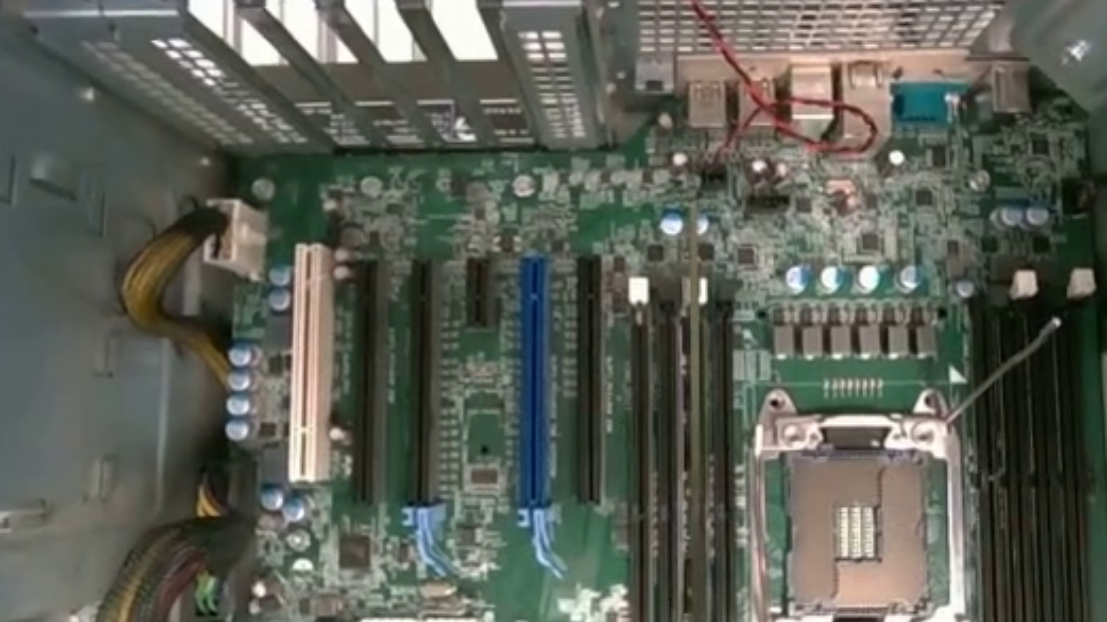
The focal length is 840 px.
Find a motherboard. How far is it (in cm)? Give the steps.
Location: (570, 410)
Endpoints: (261, 481), (1102, 449)
Apparent size = sqrt((1102 - 261)^2 + (481 - 449)^2) = 842 px
Physical size ≈ 30.7 cm
Distance = focal length * physical size / apparent size = 840 * 30.7 / 842 = 30.6 cm
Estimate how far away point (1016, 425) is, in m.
0.302
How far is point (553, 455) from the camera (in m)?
0.308
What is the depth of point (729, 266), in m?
0.312
